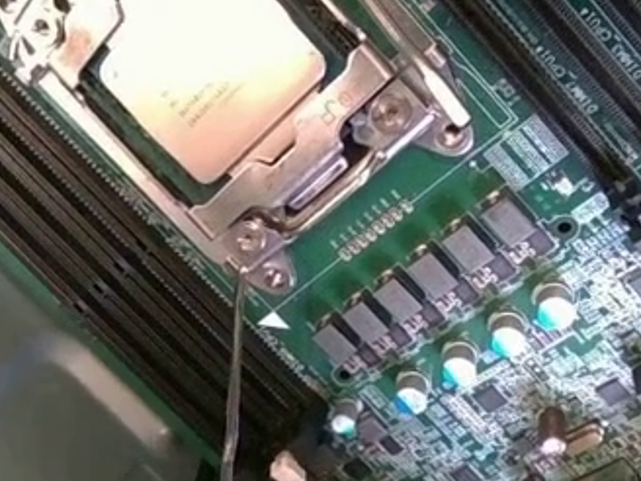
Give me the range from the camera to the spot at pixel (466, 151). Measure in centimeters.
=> 17.6 cm.
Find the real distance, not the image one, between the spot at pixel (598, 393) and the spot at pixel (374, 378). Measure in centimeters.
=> 5.4 cm.
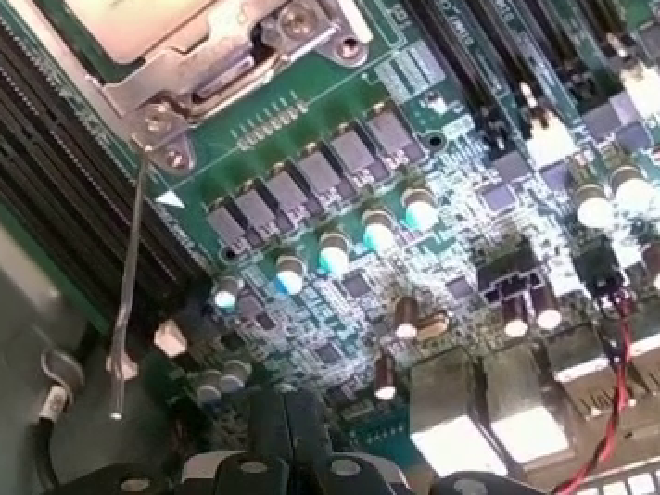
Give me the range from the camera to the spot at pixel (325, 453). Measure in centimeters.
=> 12.3 cm.
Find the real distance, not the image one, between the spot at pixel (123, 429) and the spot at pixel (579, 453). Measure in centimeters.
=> 13.3 cm.
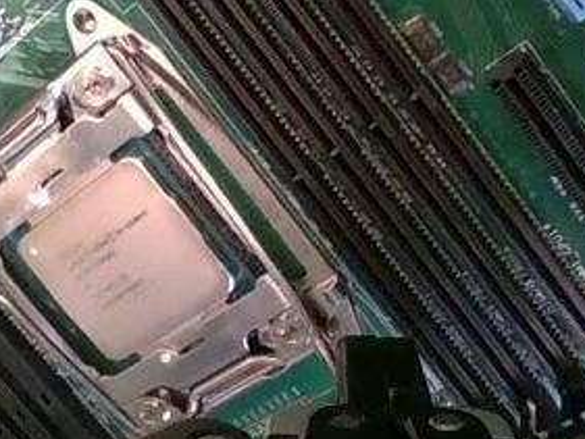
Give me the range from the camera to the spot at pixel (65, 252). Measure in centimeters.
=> 19.3 cm.
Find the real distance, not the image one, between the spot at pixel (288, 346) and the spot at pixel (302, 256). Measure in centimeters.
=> 2.1 cm.
